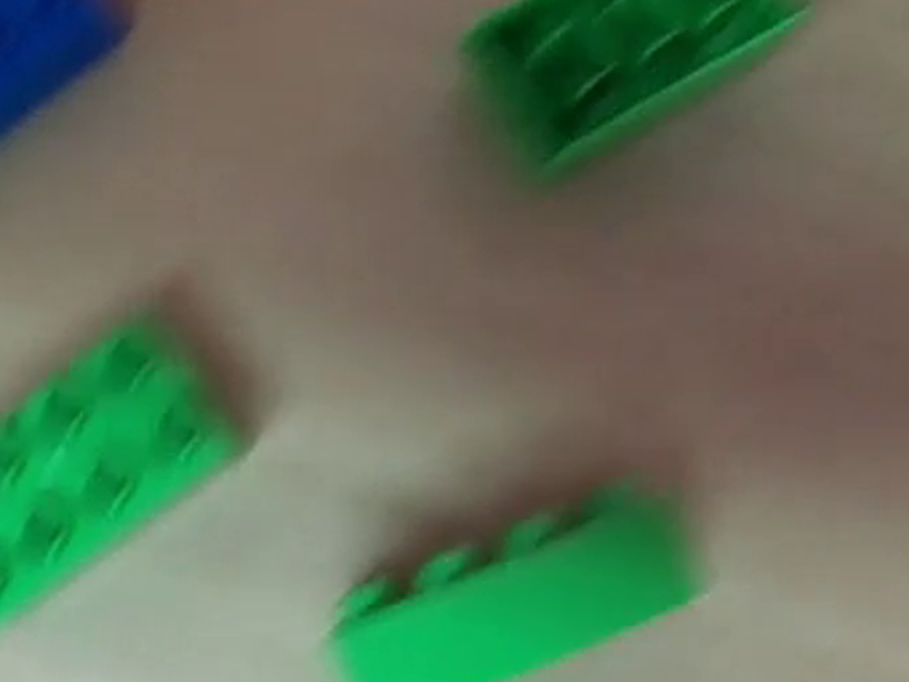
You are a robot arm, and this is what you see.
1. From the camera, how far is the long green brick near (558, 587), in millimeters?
185 millimeters.
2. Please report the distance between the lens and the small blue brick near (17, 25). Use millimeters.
214 millimeters.
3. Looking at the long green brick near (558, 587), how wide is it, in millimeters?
23 millimeters.
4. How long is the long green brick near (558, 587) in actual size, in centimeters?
6.1 centimeters.
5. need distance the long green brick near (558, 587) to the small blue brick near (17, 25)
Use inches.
6.0 inches.
